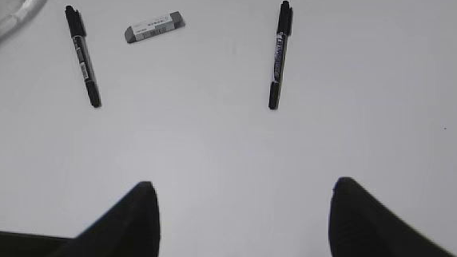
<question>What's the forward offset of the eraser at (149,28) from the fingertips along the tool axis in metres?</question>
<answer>approx. 0.334 m</answer>
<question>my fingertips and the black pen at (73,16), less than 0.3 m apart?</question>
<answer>no</answer>
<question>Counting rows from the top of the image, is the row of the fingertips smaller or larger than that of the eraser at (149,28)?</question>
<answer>larger</answer>
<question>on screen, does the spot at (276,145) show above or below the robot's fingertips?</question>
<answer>above</answer>
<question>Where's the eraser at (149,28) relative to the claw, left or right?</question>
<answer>left</answer>
